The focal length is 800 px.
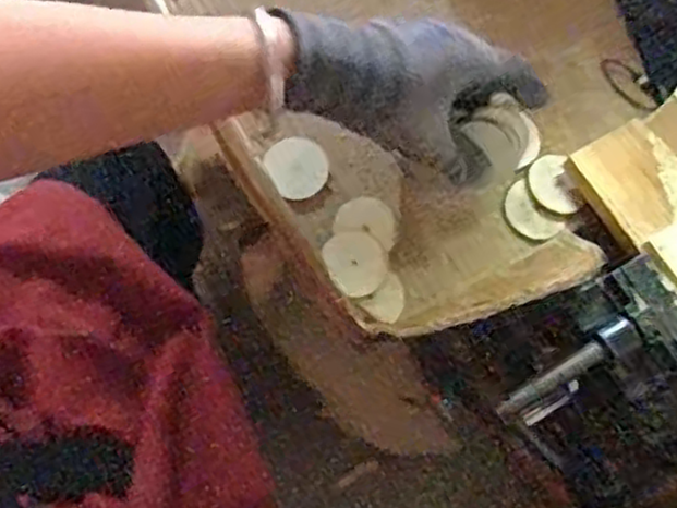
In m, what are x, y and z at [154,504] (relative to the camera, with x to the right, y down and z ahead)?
(-0.113, 0.154, 0.496)

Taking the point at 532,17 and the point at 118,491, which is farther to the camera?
the point at 532,17

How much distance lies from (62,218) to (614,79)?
0.411 meters

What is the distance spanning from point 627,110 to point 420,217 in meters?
0.169

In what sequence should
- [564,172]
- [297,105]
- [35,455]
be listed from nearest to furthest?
1. [297,105]
2. [35,455]
3. [564,172]

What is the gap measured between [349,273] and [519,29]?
229mm

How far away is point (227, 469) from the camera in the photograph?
0.509m

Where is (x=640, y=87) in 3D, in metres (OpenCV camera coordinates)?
(0.212, -0.117, 0.564)

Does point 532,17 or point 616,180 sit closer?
point 616,180

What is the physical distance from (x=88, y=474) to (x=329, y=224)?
21.6 centimetres

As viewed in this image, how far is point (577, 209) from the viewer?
535mm

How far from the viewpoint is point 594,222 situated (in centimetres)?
54.1

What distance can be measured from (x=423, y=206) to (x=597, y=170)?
11.5 cm

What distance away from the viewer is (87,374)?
1.764 ft

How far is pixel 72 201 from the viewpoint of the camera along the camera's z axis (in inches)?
23.51

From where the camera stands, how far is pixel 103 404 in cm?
53.0

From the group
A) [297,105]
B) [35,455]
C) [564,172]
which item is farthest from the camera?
[564,172]

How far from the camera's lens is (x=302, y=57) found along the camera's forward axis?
39.9 centimetres

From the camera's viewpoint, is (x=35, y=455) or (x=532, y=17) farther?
(x=532, y=17)

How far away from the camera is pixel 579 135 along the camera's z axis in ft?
1.842

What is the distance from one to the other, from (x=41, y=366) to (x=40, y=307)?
4.1 centimetres

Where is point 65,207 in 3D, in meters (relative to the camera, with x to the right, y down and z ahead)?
(-0.204, -0.035, 0.594)

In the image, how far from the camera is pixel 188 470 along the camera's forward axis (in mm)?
507
